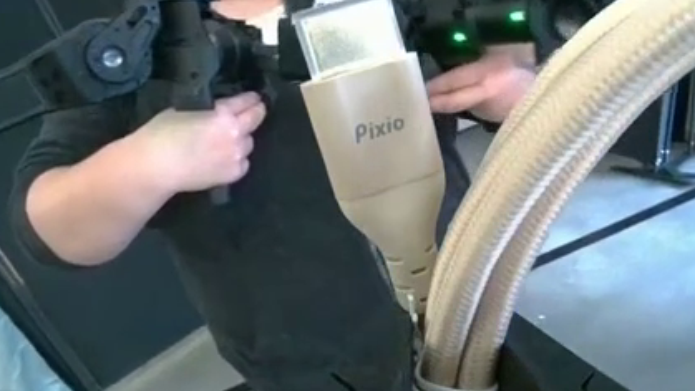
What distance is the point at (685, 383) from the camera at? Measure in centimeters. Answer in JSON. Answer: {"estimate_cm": 144.8}
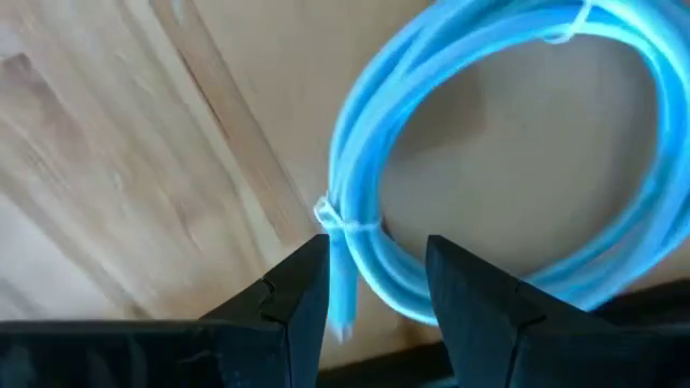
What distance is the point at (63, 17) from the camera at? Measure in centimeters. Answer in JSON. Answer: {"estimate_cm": 10.4}
